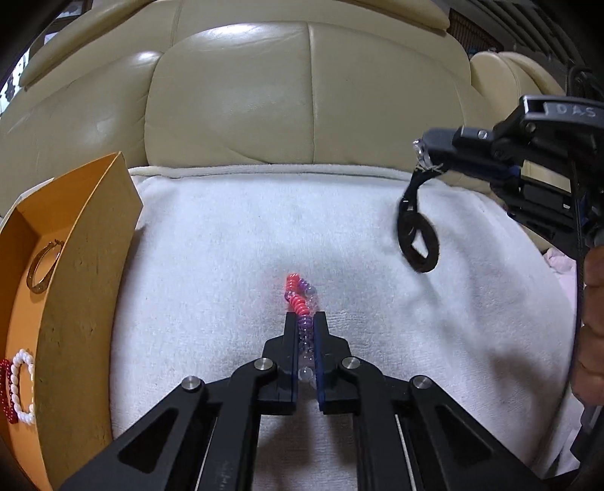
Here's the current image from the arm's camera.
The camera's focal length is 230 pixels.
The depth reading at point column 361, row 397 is 6.1cm.
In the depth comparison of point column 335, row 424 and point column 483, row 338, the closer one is point column 335, row 424.
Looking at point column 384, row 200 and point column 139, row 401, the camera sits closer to point column 139, row 401.
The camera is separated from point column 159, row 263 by 15.2cm.
